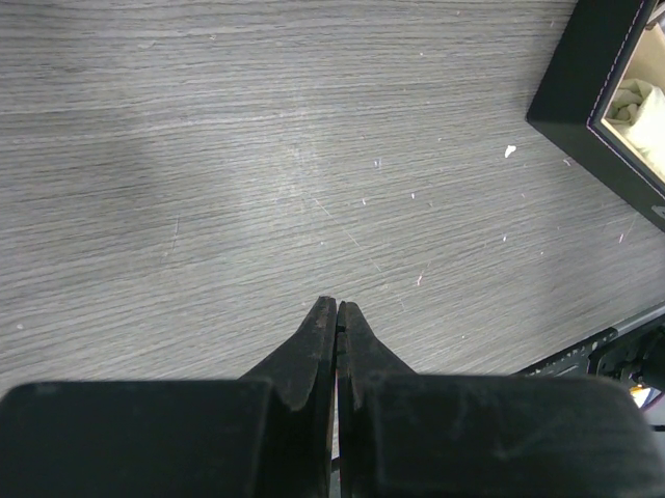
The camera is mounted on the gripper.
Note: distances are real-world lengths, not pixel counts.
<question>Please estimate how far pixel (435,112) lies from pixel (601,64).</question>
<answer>Around 10.1 centimeters.</answer>
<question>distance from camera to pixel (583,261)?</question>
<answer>Looks like 38.0 centimeters.</answer>
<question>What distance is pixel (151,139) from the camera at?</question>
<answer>The camera is 19.0 centimeters from pixel (151,139).</answer>
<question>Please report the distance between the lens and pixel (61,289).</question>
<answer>Approximately 19.1 centimeters.</answer>
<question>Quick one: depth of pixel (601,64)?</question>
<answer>That's 25.7 centimeters.</answer>
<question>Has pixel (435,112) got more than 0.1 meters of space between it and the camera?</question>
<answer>yes</answer>
